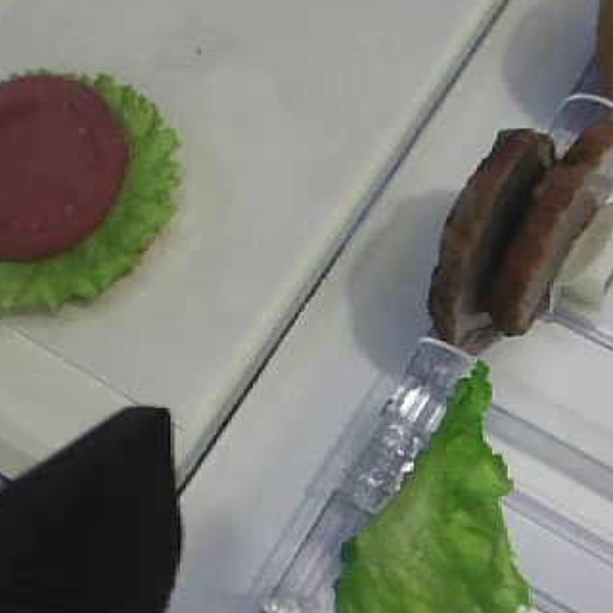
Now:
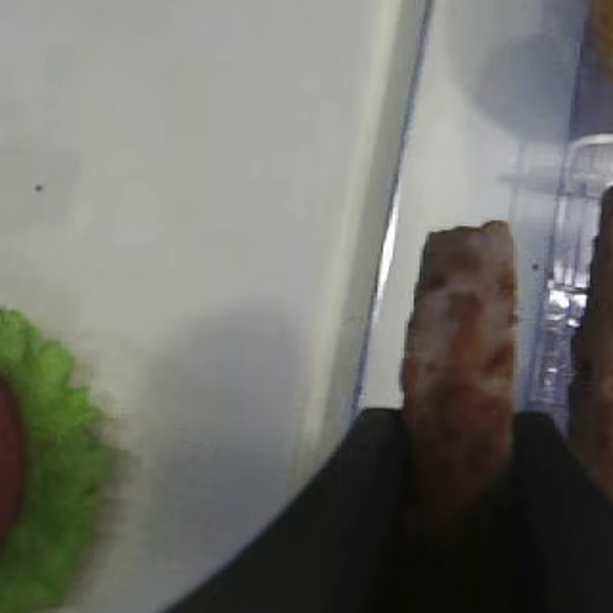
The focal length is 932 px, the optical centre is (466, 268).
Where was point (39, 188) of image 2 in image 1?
[198, 51]
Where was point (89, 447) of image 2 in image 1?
[162, 205]
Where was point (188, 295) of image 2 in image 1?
[266, 147]
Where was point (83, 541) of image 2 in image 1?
[131, 263]
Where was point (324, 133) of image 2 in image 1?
[399, 76]
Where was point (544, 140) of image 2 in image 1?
[548, 128]
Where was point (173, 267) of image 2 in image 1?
[263, 126]
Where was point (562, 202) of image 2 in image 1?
hidden
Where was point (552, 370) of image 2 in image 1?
hidden
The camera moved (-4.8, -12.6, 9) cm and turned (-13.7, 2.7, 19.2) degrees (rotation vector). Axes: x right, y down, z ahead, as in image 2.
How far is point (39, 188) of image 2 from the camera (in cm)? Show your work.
Same point in image 1: (198, 51)
Lens distortion: small
With the camera's turn undone = (198, 51) rotated by (13.7, -2.7, -19.2) degrees = (26, -82)
Disparity in y = -82 − 188 = -270 px
Pixels from centre = -82 − 268 = -350 px
Depth = (focal length × move down − pixels from centre × move ahead) ÷ disparity = (932 × (-12.6) − (-350) × 9) ÷ (-270) = (-11743.2 − (-3150)) ÷ (-270) = -8593.2 ÷ (-270) = 31.8 cm
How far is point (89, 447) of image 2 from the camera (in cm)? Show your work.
Same point in image 1: (162, 205)
Lens distortion: small
With the camera's turn undone = (162, 205) rotated by (13.7, -2.7, -19.2) degrees = (60, 93)
Disparity in y = 93 − 447 = -354 px
Pixels from centre = 93 − 268 = -175 px
Depth = (focal length × move down − pixels from centre × move ahead) ÷ disparity = (932 × (-12.6) − (-175) × 9) ÷ (-354) = (-11743.2 − (-1575)) ÷ (-354) = -10168.2 ÷ (-354) = 28.7 cm
